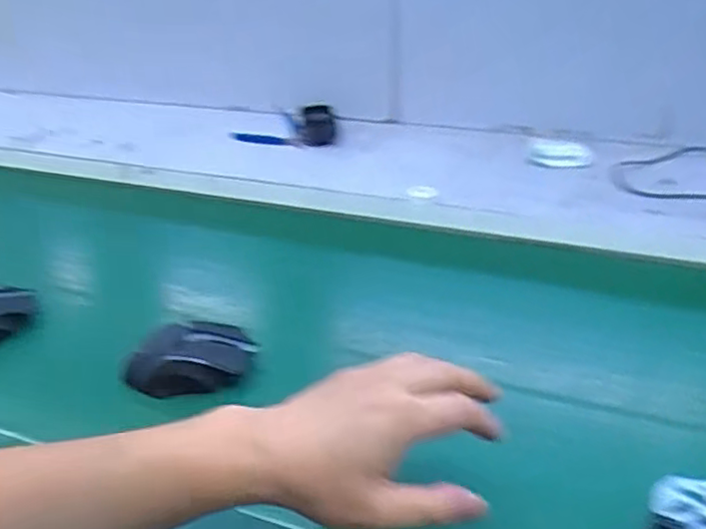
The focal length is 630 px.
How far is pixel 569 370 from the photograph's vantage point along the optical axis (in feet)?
2.40

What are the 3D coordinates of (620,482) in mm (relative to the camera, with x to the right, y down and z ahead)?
(315, 258, 757)

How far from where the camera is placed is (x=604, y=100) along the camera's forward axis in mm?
1324

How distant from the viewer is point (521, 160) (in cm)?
84.6

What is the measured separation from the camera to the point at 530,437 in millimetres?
764

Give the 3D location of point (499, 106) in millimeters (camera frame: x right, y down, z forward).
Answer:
(313, -339, 1360)

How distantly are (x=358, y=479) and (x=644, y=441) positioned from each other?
52.2 centimetres

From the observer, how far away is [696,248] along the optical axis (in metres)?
0.69

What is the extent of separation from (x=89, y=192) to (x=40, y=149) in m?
0.19

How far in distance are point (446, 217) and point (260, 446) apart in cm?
46.4

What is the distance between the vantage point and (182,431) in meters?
0.35

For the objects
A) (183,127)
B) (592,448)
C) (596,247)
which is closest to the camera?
(596,247)

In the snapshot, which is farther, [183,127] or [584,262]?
[183,127]

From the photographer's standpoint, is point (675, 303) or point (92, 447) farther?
point (675, 303)

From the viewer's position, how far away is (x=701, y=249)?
0.70 meters

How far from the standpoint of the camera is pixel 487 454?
2.535ft

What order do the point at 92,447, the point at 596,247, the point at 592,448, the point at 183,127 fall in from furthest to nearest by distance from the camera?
the point at 183,127, the point at 592,448, the point at 596,247, the point at 92,447

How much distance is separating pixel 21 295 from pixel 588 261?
0.60 meters

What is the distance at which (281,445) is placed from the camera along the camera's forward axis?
345 mm

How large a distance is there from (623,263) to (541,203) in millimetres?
129

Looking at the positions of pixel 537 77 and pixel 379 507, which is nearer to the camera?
pixel 379 507

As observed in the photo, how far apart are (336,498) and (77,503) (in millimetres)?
137

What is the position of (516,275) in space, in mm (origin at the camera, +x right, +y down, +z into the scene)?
(178, 13, 694)
